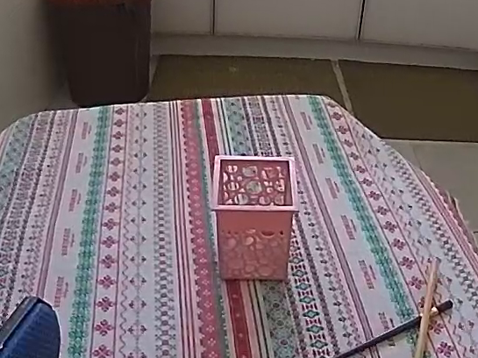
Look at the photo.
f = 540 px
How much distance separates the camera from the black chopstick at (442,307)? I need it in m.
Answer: 0.504 m or so.
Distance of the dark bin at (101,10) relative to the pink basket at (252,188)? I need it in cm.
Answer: About 75.4 cm, straight-line.
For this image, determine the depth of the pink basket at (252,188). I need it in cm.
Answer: That's 53.7 cm.
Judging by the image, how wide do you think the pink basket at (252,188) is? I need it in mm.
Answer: I'd estimate 67 mm.
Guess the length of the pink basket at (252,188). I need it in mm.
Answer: Probably 120 mm.
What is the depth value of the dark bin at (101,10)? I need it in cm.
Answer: I'd estimate 110.3 cm.
